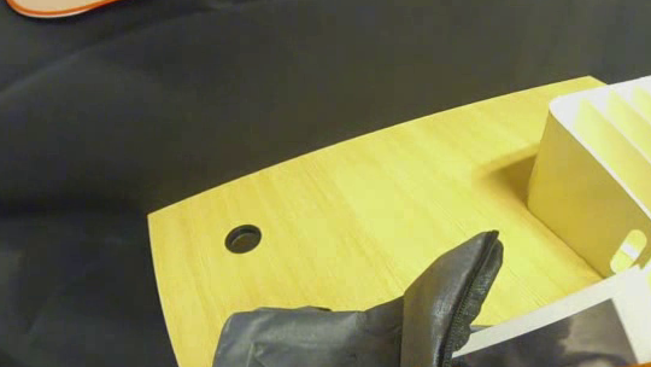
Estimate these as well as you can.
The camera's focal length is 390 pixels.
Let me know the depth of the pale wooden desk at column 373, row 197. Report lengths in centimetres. Its depth is about 61 centimetres.
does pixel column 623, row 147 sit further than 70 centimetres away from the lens No
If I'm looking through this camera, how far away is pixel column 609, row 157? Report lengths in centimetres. Close to 44 centimetres.
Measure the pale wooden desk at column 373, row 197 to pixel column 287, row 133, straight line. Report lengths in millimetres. Just about 194 millimetres.
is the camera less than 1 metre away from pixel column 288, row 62 Yes
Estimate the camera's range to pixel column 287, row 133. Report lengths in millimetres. It's 660 millimetres away.
